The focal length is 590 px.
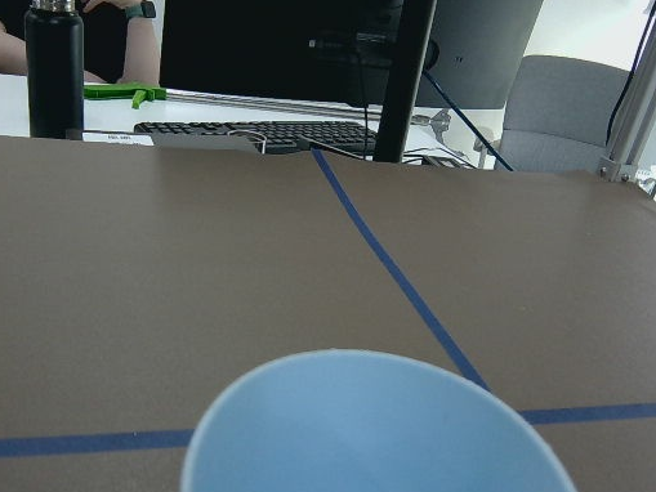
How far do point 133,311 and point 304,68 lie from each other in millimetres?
477

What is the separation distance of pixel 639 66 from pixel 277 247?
1.638 feet

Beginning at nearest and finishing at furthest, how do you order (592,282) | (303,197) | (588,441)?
(588,441) < (592,282) < (303,197)

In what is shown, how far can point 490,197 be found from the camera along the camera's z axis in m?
0.617

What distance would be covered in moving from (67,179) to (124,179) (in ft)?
0.148

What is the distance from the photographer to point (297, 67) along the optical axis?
723mm

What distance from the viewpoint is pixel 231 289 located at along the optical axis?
1.222ft

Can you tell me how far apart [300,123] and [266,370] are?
3.072 ft

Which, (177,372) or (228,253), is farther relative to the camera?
(228,253)

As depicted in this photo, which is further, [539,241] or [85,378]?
[539,241]

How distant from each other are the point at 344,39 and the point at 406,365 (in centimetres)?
62.0

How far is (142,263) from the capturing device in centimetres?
38.2

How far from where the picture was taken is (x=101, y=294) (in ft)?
1.123

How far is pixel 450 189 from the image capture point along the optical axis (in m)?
0.617

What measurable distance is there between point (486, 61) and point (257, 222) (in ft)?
1.731

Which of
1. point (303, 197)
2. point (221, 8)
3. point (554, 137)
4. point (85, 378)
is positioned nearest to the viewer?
point (85, 378)

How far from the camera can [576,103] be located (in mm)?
1904

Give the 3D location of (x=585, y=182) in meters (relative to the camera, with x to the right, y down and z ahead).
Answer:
(0.304, -0.075, 0.718)

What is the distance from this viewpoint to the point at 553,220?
0.585 metres

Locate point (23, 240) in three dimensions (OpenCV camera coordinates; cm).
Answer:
(-20.0, -0.4, 38.0)

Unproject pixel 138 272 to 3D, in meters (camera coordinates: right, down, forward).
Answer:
(-0.120, 0.017, 0.370)

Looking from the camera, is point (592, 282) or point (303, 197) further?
point (303, 197)

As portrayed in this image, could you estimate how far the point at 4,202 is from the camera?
0.424 meters
